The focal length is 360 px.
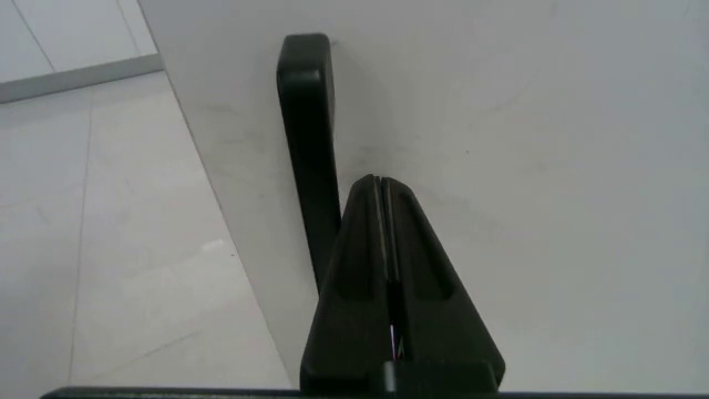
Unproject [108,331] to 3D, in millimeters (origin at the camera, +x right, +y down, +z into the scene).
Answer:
(-540, 287, 795)

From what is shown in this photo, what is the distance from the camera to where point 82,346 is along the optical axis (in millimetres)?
769

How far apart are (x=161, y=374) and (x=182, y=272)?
0.888 ft

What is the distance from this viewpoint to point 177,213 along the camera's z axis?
3.654ft

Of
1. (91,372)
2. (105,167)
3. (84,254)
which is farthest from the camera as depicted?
(105,167)

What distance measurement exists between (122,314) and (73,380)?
0.150 m

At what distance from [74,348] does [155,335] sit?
6.33 inches

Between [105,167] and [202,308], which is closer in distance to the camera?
[202,308]

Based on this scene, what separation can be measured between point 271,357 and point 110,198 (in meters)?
0.825

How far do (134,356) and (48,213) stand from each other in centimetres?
68.9

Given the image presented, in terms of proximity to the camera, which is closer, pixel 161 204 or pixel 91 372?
pixel 91 372

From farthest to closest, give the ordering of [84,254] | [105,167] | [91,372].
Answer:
[105,167] > [84,254] > [91,372]

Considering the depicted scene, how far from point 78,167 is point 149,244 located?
596 mm

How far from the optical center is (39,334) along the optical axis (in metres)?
0.794

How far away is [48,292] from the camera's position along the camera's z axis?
0.884 meters

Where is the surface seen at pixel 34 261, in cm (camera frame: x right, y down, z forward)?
(-85.6, 16.1, 97.0)

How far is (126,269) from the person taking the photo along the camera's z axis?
36.97 inches

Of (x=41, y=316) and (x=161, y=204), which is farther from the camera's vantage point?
(x=161, y=204)

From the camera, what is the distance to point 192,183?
1.233 metres

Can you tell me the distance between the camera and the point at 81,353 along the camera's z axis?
2.486 feet

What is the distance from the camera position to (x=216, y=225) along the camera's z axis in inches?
42.04

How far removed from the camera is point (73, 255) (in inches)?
38.67

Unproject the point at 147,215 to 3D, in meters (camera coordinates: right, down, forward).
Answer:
(-0.629, 0.045, 1.108)
